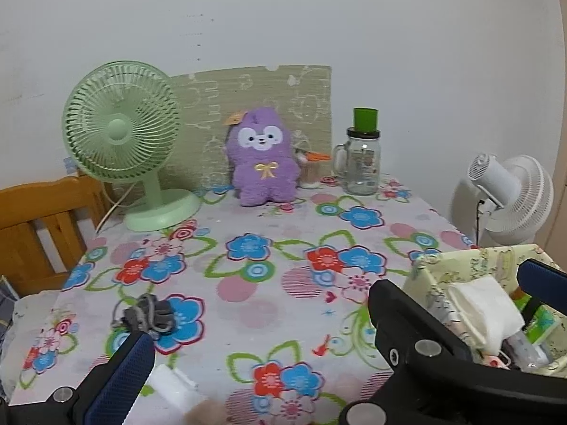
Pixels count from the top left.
**Question:** will need to grip the purple plush toy, how wide is it
No need to be exact. Use a full sentence.
**Answer:** The real width of the purple plush toy is roughly 0.13 m.

**Question:** Estimate the camera's range to the green fan. No need to be exact. Use a full sentence.
**Answer:** Judging by eye, the green fan is 0.38 m from the camera.

**Question:** I'd like the distance from the camera to the purple plush toy. No need to be exact. Use a full sentence.
**Answer:** In camera coordinates, the purple plush toy has a depth of 0.56 m.

